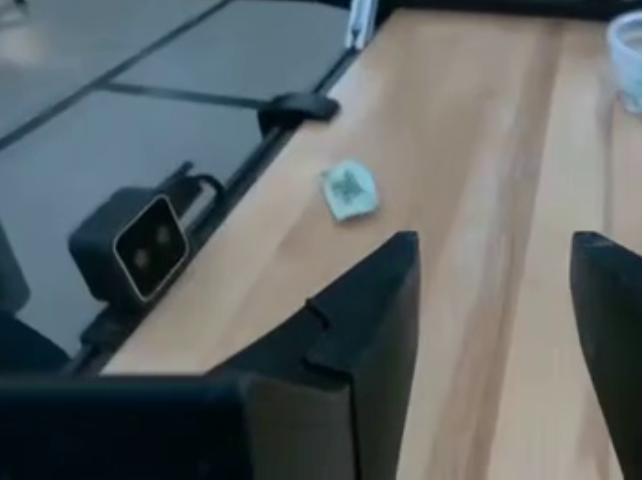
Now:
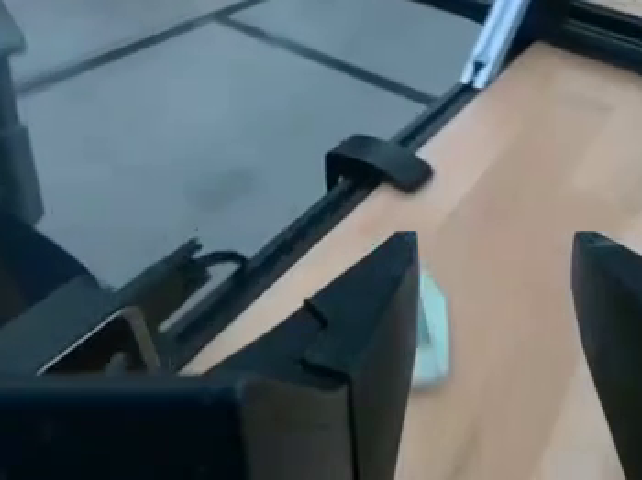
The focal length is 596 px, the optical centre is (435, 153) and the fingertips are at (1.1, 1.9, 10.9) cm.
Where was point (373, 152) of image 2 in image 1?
[295, 101]
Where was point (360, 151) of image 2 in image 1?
[285, 102]
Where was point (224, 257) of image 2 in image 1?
[207, 180]
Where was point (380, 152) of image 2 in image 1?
[300, 100]
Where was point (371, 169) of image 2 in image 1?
[294, 114]
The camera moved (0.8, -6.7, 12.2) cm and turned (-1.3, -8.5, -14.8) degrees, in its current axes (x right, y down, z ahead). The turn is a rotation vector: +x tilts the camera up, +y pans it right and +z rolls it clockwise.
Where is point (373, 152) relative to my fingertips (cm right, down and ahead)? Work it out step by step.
In image 1: (295, 101)
Lens distortion: small
With the camera's turn undone = (295, 101) rotated by (1.3, 8.5, 14.8) degrees = (404, 67)
Parallax in y = 67 - 152 = -85 px
Pixels from centre = 67 - 153 = -86 px
Depth = (focal length * move down - pixels from centre * move ahead) / parallax = (596 * (-6.7) - (-86) * 12.2) / (-85) = (-3993.2 - (-1049.2)) / (-85) = -2944 / (-85) = 34.6 cm
Right of the camera = (x - centre x) * depth / focal length = (373 - 435) * 34.6 / 596 = -3.6 cm
Down from the camera = (y - centre y) * depth / focal length = (152 - 153) * 34.6 / 596 = -0.1 cm
From the fingertips = (right, down, depth) - fingertips = (-3.6, -0.1, 34.6) - (1.1, 1.9, 10.9) = (-4.7, -2.0, 23.7) cm
Is that point where the fingertips would close? no
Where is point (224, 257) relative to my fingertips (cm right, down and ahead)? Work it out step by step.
In image 1: (207, 180)
Lens distortion: small
With the camera's turn undone = (207, 180) rotated by (1.3, 8.5, 14.8) degrees = (305, 120)
Parallax in y = 120 - 257 = -137 px
Pixels from centre = 120 - 153 = -33 px
Depth = (focal length * move down - pixels from centre * move ahead) / parallax = (596 * (-6.7) - (-33) * 12.2) / (-137) = (-3993.2 - (-402.6)) / (-137) = -3590.6 / (-137) = 26.2 cm
Right of the camera = (x - centre x) * depth / focal length = (224 - 435) * 26.2 / 596 = -9.3 cm
Down from the camera = (y - centre y) * depth / focal length = (257 - 153) * 26.2 / 596 = 4.6 cm
From the fingertips = (right, down, depth) - fingertips = (-9.3, 4.6, 26.2) - (1.1, 1.9, 10.9) = (-10.4, 2.7, 15.3) cm
Is that point where the fingertips would close? no
